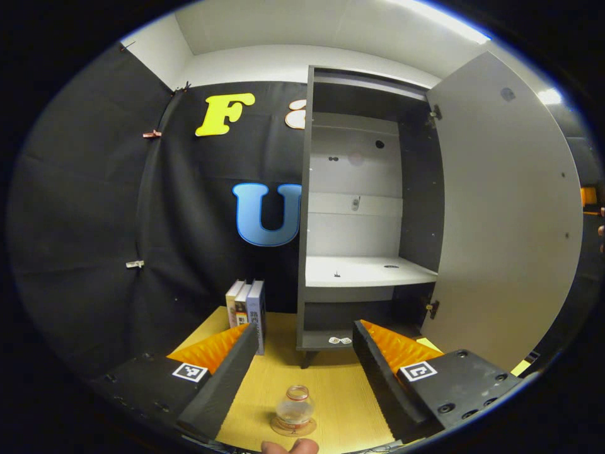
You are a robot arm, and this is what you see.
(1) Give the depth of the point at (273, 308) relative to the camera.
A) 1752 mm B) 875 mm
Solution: B)
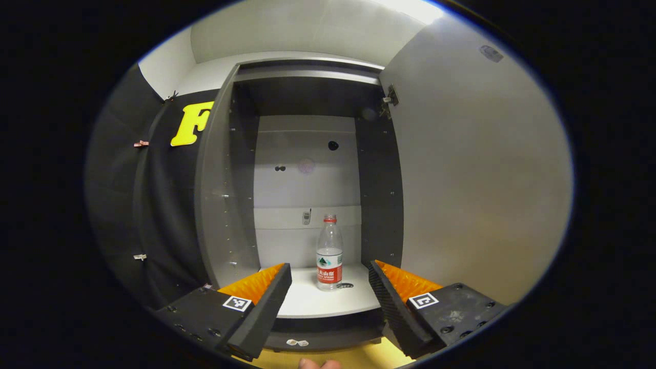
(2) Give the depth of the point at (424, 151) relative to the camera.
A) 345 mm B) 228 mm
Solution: B)
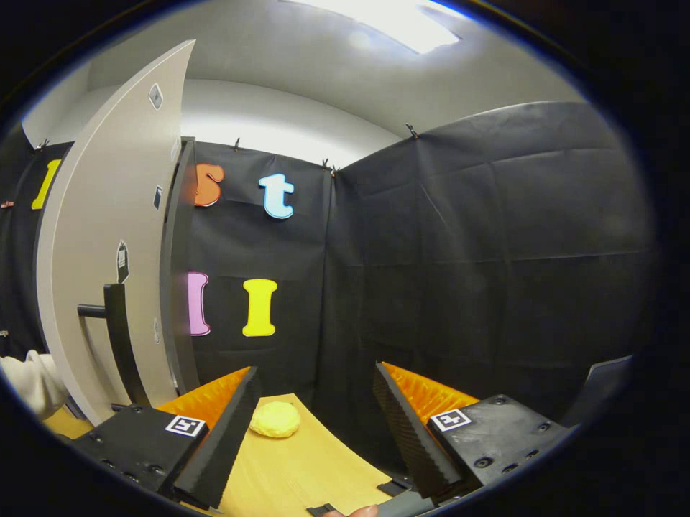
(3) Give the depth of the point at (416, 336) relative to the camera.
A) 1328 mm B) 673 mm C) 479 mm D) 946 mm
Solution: B)
